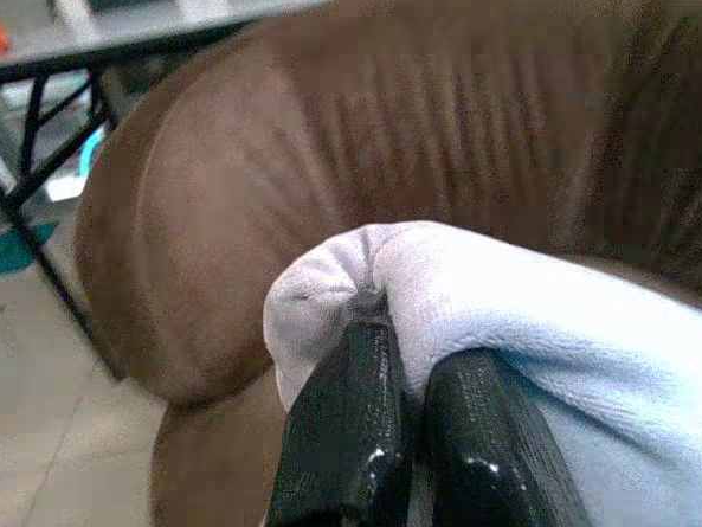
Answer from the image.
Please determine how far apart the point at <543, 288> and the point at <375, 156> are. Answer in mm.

Approximately 554 millimetres.

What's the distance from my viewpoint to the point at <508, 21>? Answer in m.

Approximately 0.598 metres.

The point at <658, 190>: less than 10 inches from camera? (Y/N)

N.

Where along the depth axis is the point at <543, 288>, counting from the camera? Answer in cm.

Approximately 8.1 centimetres.

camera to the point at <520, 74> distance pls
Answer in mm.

Approximately 598 millimetres.

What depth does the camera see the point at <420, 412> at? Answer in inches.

Approximately 2.8 inches.

